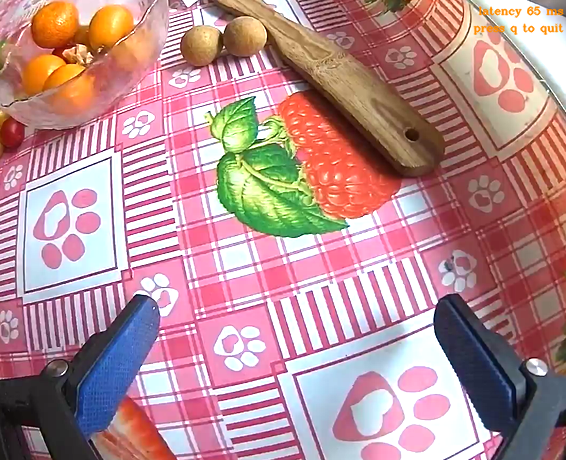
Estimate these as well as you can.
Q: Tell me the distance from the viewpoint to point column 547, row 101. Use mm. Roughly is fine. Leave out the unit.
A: 99
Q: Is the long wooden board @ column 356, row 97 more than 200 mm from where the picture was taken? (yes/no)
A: no
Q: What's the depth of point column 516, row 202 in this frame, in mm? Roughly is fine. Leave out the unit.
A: 125
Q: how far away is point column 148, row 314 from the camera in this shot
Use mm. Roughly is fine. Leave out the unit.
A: 106
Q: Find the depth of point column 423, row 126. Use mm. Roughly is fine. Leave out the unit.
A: 142
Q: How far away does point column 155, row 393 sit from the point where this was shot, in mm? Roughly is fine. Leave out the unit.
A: 115
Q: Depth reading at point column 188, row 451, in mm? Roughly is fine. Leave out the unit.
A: 106
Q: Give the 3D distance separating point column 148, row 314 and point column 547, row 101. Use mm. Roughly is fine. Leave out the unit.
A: 182
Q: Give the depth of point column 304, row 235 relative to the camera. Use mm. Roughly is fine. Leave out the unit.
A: 136
